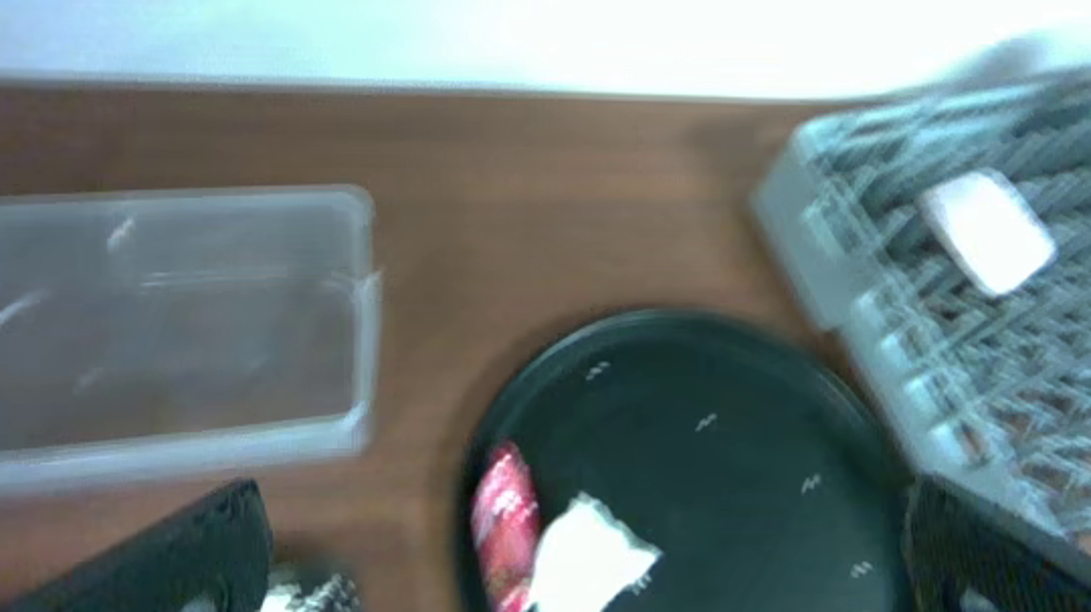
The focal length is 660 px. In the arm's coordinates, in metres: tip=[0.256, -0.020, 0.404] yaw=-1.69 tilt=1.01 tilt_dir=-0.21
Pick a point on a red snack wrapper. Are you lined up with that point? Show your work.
Red snack wrapper: at (502, 520)
Spot straight below the gripper: below the image
Error right in the image ≈ -0.003 m
Error up in the image ≈ 0.073 m
Image right, in the arm's axes = (cos(yaw), sin(yaw)) = (cos(-1.69), sin(-1.69)) = (-0.119, -0.993)
Image up, in the arm's axes = (-sin(yaw), cos(yaw)) = (0.993, -0.119)
Move = error right × image right + error up × image up = -0.003 × (-0.119, -0.993) + 0.073 × (0.993, -0.119) = (0.073, -0.006) m
Goal = tip + move = (0.256, -0.020) + (0.073, -0.006) = (0.329, -0.026) m
Length of the move = √(0.073² + (-0.006)²) = 0.073 m
Lined up (within 0.02 m)? 0.073 ≥ 0.02, so no
